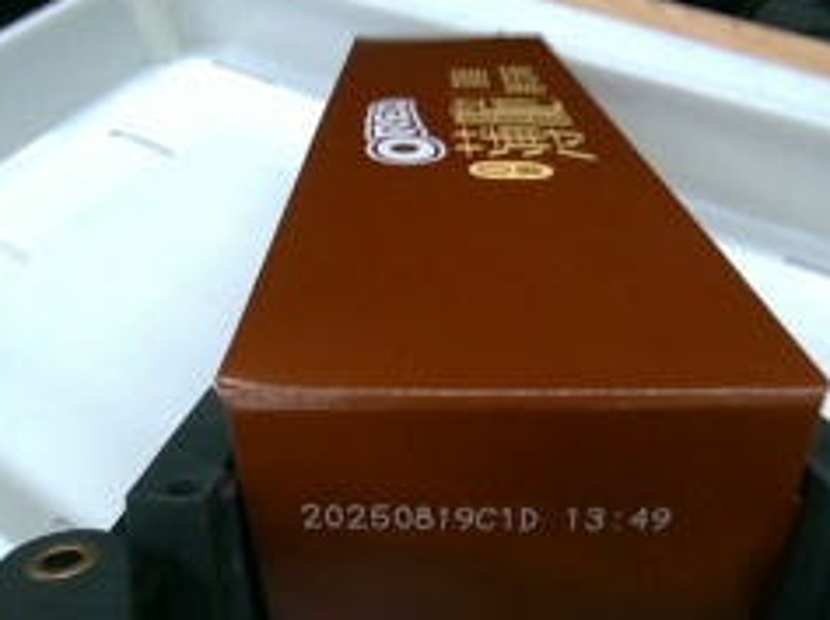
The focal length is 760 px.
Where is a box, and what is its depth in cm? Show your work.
Pixel: (523, 390)
Edge pixels: (218, 380), (824, 380)
Span in pixels = 824 - 218 = 606 px
Real span ≈ 5.6 cm
Depth = focal length · real span / span in pixels = 760 · 5.6 / 606 = 7.0 cm
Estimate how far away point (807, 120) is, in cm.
19.7
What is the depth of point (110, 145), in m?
0.276
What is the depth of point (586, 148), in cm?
13.7
